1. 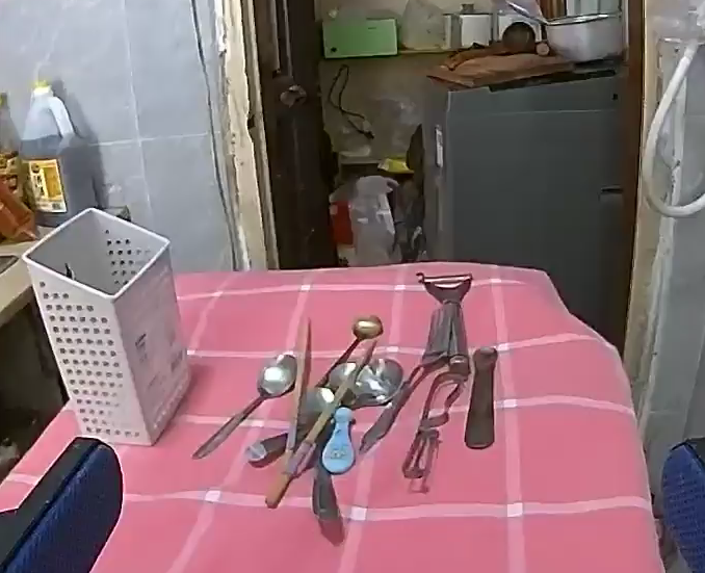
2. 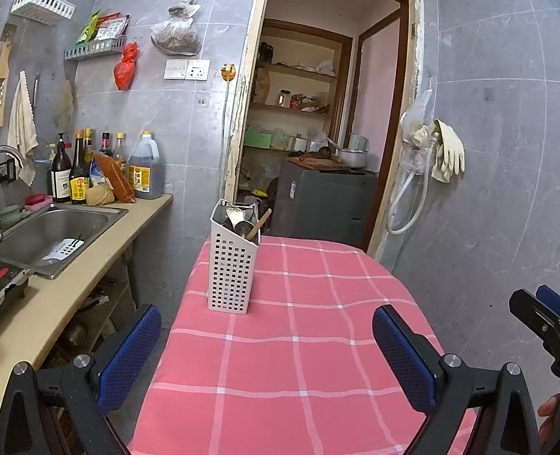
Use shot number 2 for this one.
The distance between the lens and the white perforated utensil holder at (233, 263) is 15.1 inches.
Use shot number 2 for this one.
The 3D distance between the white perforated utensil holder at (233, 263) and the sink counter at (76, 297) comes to 11.7 inches.
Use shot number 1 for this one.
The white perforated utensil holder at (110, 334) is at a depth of 17.7 inches.
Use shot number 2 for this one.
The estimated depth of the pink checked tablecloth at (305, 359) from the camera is 13.3 inches.
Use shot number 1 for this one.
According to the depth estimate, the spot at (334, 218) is 77.9 inches from the camera.
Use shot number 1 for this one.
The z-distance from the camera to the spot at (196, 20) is 37.8 inches.
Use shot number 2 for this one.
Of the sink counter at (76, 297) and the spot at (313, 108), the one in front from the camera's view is the sink counter at (76, 297).
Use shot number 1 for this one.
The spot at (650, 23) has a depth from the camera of 36.1 inches.
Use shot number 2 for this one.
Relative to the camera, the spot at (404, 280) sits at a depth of 42.8 inches.
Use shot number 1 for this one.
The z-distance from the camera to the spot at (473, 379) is 20.8 inches.
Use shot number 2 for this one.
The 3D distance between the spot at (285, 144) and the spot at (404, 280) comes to 60.9 inches.
